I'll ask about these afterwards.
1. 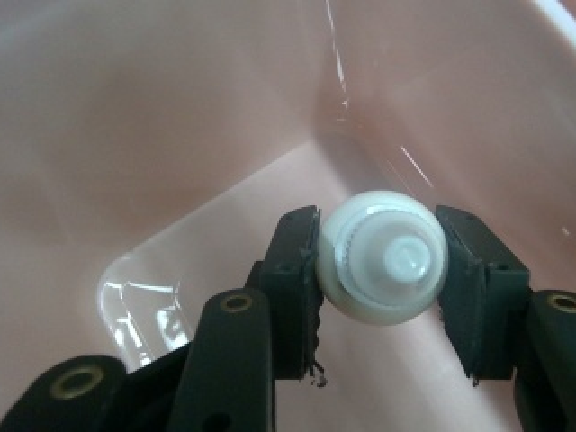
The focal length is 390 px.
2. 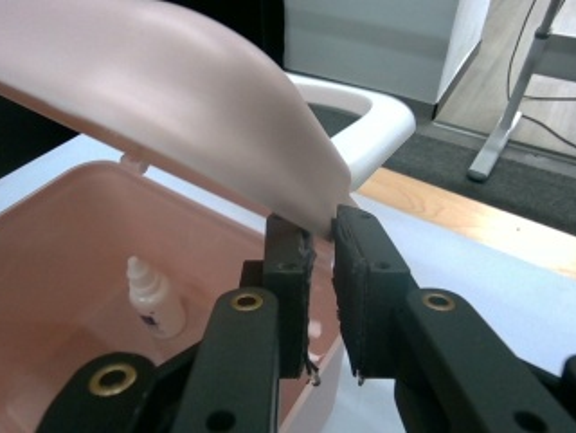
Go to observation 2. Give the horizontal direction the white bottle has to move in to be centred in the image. Right
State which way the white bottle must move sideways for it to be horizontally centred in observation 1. Left
